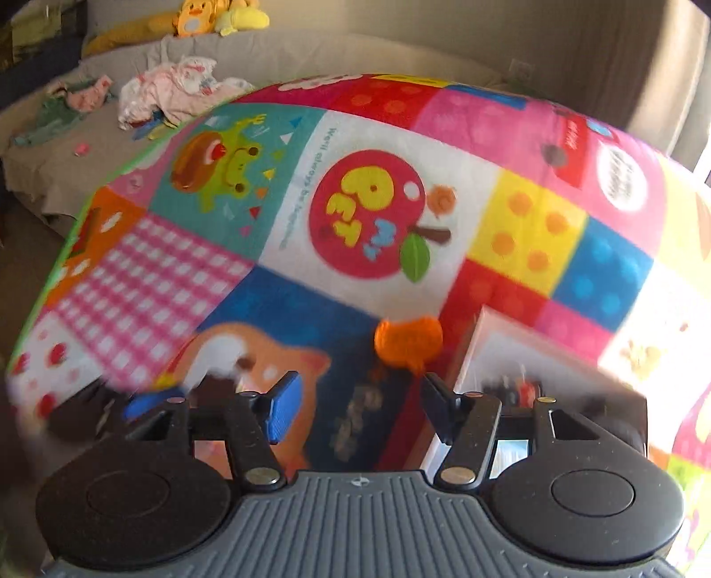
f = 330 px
Input: What's the camera's distance to point [375, 68]? Roughly is fine.
Output: 0.75 meters
Input: What's the camera's distance to point [254, 62]? Roughly is fine.
Output: 0.83 meters
Input: What's the camera's distance to point [285, 162]? Roughly is fine.
Output: 0.34 meters
Input: What's the camera's distance to point [541, 248]? Roughly is fine.
Output: 0.29 meters
Input: What's the camera's distance to point [449, 217]? Roughly is fine.
Output: 0.31 meters
Input: What's the camera's distance to point [213, 76]? Roughly is fine.
Output: 0.88 meters
Input: Say the depth of point [591, 262]. Roughly is fine.
Output: 0.27 meters
Input: Compute the norm of the vector from point [449, 217] to point [375, 68]. Roughly is fine.
Output: 0.72 meters
